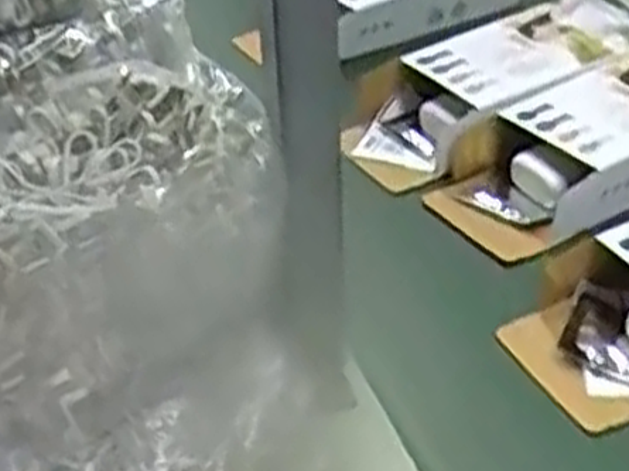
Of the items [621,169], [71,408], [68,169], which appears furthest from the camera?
[621,169]

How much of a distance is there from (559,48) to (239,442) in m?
0.47

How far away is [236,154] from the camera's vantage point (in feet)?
1.57

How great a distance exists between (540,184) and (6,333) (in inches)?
15.49

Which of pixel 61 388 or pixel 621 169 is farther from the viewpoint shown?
pixel 621 169

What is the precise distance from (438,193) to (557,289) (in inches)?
5.75

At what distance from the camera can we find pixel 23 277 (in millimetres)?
437

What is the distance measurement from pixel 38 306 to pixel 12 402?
0.04m

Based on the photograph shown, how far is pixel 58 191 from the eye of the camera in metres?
0.47

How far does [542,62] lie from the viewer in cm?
77.3

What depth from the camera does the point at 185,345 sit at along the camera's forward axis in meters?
0.45

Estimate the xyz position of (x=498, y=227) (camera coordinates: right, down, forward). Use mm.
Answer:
(123, -6, 700)

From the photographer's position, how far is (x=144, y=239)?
0.45 m

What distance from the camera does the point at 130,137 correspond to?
1.609 ft

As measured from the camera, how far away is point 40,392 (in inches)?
17.14

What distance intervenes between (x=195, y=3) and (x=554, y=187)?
0.73 metres

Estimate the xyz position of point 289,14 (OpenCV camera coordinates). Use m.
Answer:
(-0.011, -0.093, 0.446)

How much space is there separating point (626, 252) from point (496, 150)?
167 millimetres

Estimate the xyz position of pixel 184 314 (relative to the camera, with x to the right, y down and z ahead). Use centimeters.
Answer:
(-5.6, 3.4, 45.3)

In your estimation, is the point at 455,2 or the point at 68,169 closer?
the point at 68,169

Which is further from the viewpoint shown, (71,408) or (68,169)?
(68,169)

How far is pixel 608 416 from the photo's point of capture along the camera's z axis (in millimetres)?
564

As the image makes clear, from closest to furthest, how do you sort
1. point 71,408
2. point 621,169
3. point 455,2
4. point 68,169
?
point 71,408 → point 68,169 → point 621,169 → point 455,2
